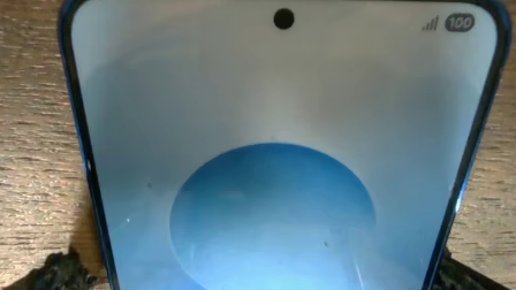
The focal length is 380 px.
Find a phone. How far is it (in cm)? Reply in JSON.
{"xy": [281, 101], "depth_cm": 6.7}
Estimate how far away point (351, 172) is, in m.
0.07
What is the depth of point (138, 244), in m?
0.08
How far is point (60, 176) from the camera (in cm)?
8.7
